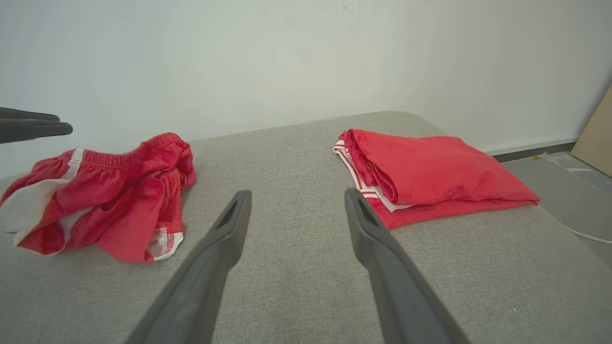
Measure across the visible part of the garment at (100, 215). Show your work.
Physical span ≈ 11.6 cm
Endpoints: (89, 150), (107, 253)
Span in the image = sqrt((107 - 89)^2 + (253 - 150)^2) = 105 px
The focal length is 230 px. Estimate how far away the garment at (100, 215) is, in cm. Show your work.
Depth = focal length * physical span / span in the image = 230 * 11.6 / 105 = 25.4 cm
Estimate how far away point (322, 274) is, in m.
0.23
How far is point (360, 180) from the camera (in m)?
0.31
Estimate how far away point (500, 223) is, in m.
0.26
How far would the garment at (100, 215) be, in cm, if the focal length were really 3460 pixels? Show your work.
Depth = focal length * physical span / span in the image = 3460 * 11.6 / 105 = 382.2 cm
